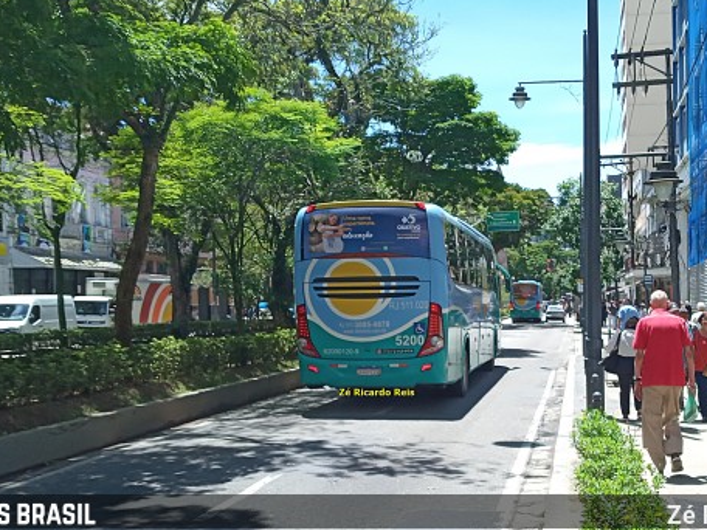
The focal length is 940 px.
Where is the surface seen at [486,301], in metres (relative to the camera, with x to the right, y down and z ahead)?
(3.22, 0.88, 22.86)

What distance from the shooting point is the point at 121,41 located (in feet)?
37.6

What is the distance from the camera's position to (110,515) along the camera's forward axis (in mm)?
8531

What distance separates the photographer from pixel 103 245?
57.7m

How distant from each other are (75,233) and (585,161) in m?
45.0

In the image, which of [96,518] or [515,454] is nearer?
[96,518]

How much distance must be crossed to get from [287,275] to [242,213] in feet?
23.5

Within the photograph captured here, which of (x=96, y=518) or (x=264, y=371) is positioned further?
(x=264, y=371)

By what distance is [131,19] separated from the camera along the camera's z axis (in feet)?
47.0

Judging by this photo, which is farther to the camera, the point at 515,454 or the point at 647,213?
the point at 647,213

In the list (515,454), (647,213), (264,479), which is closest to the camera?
(264,479)

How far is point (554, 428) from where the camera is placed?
14826mm

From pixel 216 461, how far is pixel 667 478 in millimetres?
5242

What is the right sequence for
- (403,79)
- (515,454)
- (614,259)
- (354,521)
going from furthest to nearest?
(614,259), (403,79), (515,454), (354,521)

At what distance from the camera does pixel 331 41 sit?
920 inches

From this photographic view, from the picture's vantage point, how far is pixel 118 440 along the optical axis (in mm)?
13417

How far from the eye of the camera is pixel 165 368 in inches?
659

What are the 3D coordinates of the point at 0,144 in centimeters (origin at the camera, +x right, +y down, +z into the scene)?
(-470, -160, 1257)

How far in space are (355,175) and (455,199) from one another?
35.3 feet

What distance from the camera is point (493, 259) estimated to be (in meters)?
26.5

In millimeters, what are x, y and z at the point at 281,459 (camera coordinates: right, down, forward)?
(-885, 2389, 11581)

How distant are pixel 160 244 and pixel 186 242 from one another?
28.5ft

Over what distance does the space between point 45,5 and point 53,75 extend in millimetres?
784
